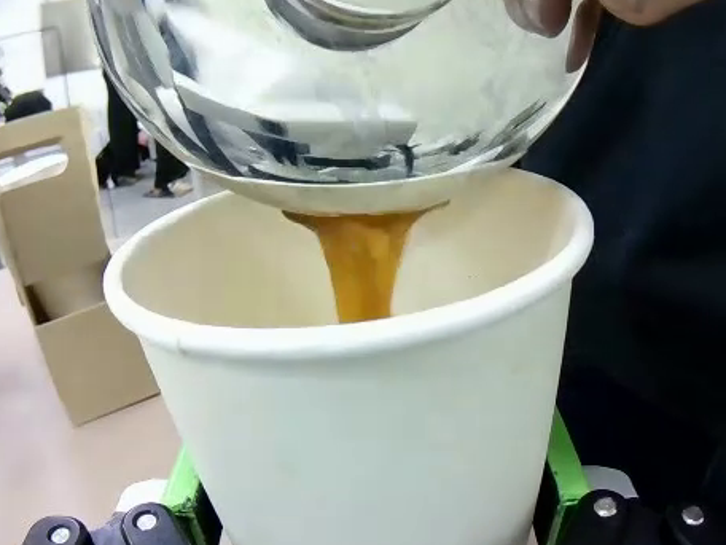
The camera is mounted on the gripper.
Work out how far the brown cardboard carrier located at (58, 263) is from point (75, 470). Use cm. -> 18.2 centimetres
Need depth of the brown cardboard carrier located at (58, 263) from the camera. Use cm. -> 44.8 centimetres
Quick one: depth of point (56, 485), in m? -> 0.342 metres
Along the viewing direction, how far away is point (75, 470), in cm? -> 35.7 centimetres
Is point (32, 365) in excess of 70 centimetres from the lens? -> nope
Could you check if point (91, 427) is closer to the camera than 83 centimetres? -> yep
